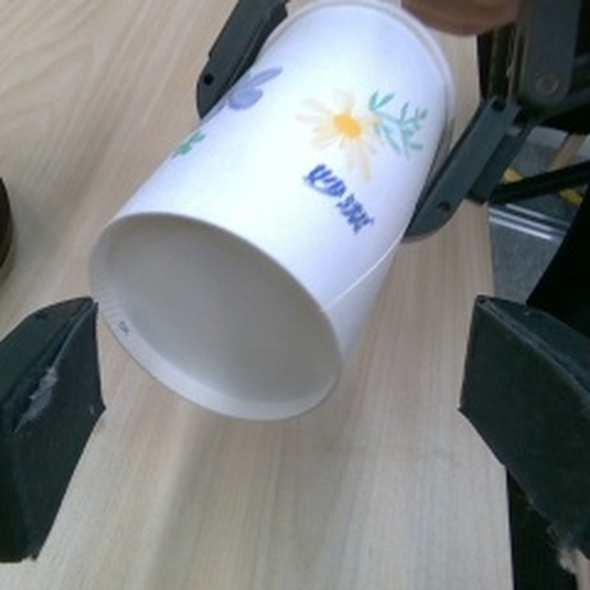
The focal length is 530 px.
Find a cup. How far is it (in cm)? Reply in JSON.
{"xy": [244, 251], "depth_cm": 8.6}
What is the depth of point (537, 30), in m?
0.122
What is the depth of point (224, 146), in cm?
9.7
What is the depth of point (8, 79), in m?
0.271
